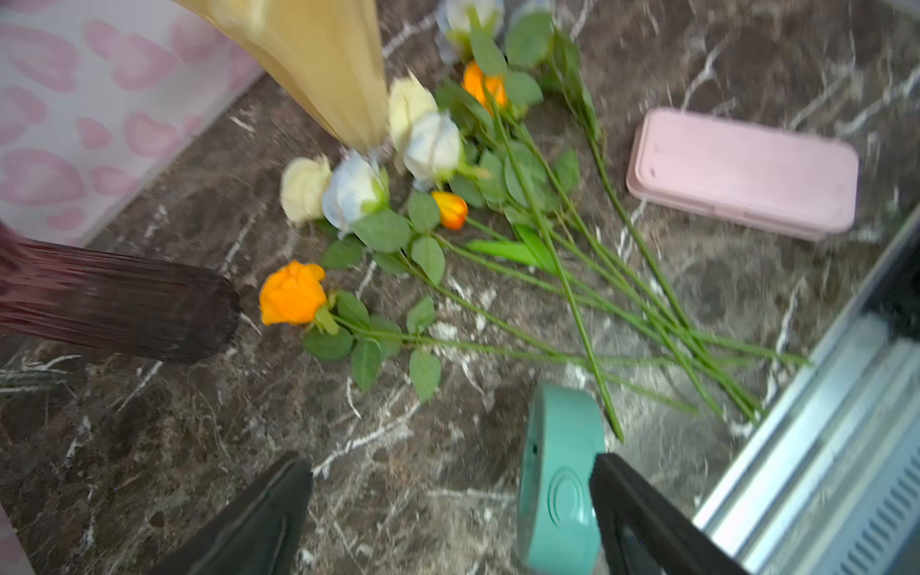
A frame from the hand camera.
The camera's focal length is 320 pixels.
Along the tool's pointing axis, how far past the tip is the orange rose at x=292, y=296? Round it.
Approximately 23 cm

How far across, left or right, is the orange rose at x=292, y=296 from the jaws? Round it.
Left: 16 cm

